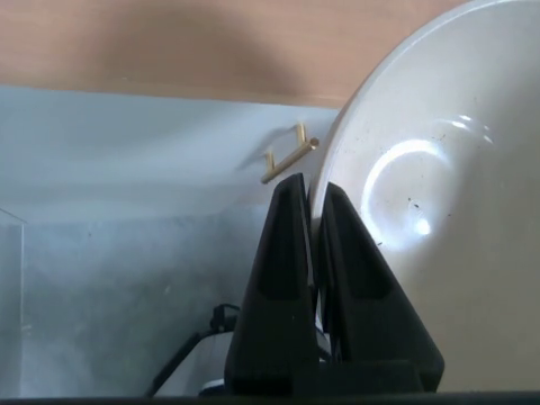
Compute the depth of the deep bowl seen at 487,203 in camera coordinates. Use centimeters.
Looks like 16.0 centimeters.
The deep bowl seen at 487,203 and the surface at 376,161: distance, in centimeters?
Around 5.6 centimeters.
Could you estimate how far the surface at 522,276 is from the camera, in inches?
About 6.0 inches from the camera.
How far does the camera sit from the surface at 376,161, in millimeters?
It's roughly 152 millimeters from the lens.
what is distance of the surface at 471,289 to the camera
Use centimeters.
I'd estimate 15.8 centimeters.
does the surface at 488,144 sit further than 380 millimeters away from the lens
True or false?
false
